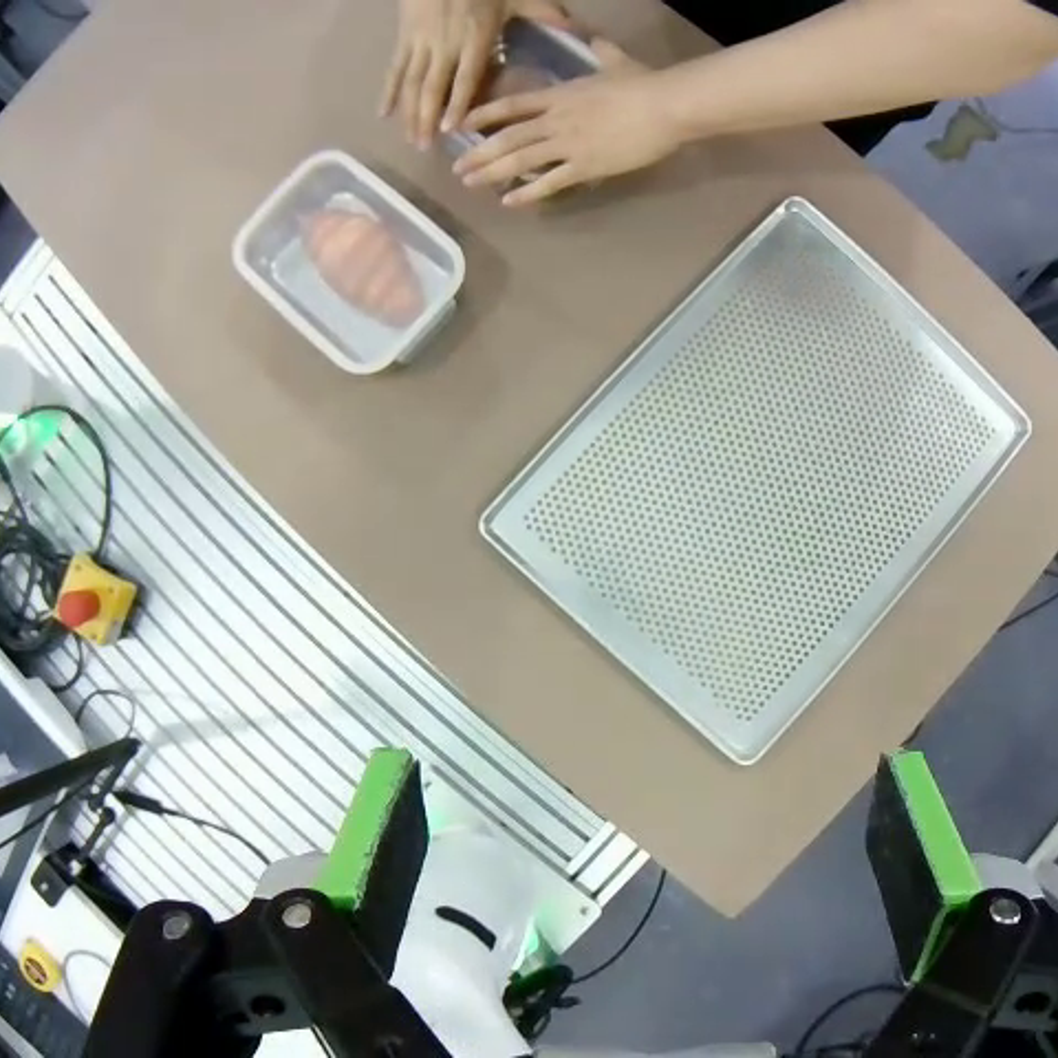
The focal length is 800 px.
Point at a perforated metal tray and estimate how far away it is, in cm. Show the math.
Pixel: (768, 474)
Opposite edges: (630, 355), (898, 600)
Size in pixels = √((898 - 630)² + (600 - 355)²) = 363 px
Physical size ≈ 31.0 cm
Depth = focal length × physical size / size in pixels = 800 × 31.0 / 363 = 68.3 cm
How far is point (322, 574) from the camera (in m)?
0.775
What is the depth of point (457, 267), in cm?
58.8
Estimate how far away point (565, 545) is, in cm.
65.4
